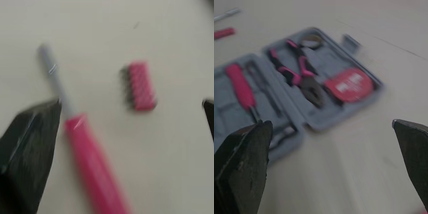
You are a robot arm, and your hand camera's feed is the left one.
[request] Along the viewing direction, how far away is the screwdriver located at (90, 169)? In centimeters, please.
[reply] 14.2 centimetres
[request] distance from camera to the spot at (146, 107)? In centimeters, please.
[reply] 17.7 centimetres
[request] distance from camera to the spot at (112, 211)? In centimeters, please.
[reply] 12.9 centimetres
